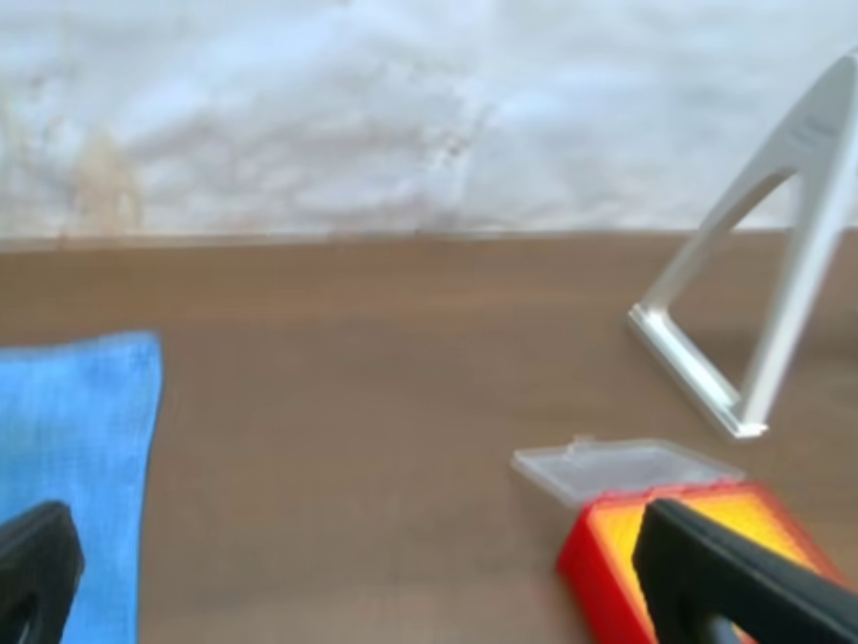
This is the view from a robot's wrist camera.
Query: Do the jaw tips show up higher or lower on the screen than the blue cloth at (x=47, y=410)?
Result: Lower
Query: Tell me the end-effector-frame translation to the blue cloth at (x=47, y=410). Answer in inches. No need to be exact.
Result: Left by 9 in, then down by 7 in, then forward by 11 in
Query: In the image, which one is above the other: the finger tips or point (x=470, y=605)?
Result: The finger tips
